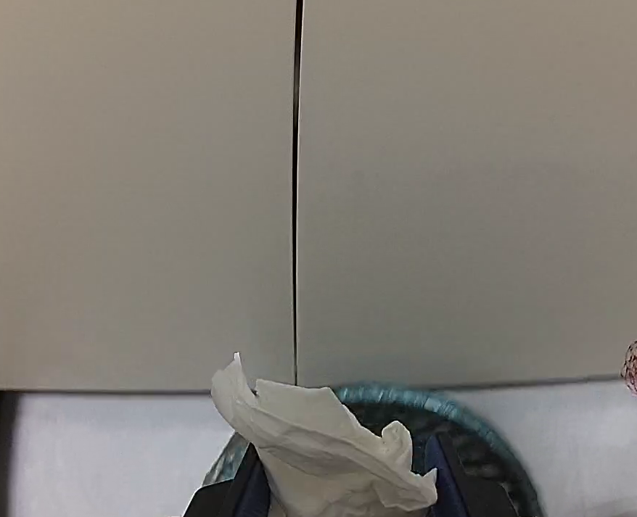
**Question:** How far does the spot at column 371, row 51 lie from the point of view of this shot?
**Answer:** I'd say 16.0 cm.

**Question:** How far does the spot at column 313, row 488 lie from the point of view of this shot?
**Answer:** I'd say 10.5 cm.

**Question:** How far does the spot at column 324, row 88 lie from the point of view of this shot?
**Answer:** I'd say 17.5 cm.

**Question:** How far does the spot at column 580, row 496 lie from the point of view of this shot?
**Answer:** I'd say 50.6 cm.

